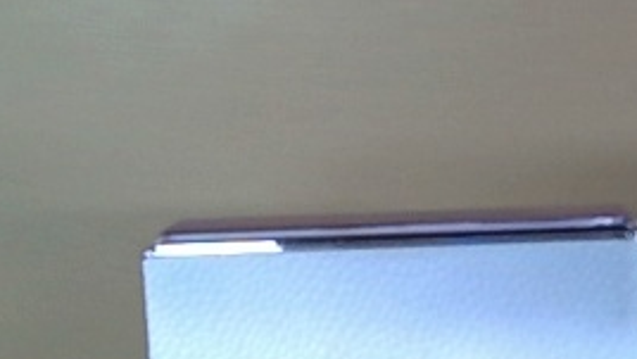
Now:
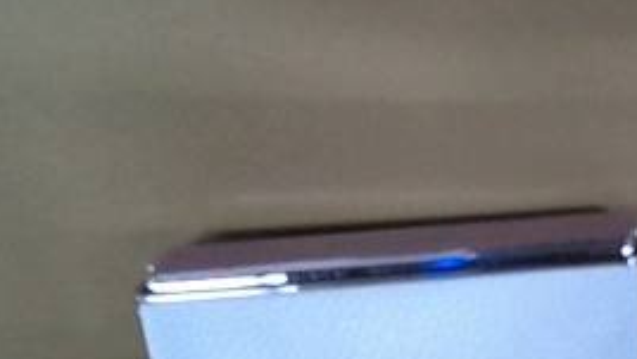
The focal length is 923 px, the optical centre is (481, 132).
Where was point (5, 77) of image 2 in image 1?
out of view
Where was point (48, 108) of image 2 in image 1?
out of view
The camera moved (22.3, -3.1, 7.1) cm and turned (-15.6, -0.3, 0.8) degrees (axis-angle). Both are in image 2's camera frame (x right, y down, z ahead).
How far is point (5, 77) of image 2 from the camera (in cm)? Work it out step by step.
Same point in image 1: out of view, so can't triangulate
Depth by eye ≈ 13.9 cm
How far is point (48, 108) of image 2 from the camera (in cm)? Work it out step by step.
Same point in image 1: out of view, so can't triangulate
Depth by eye ≈ 14.0 cm
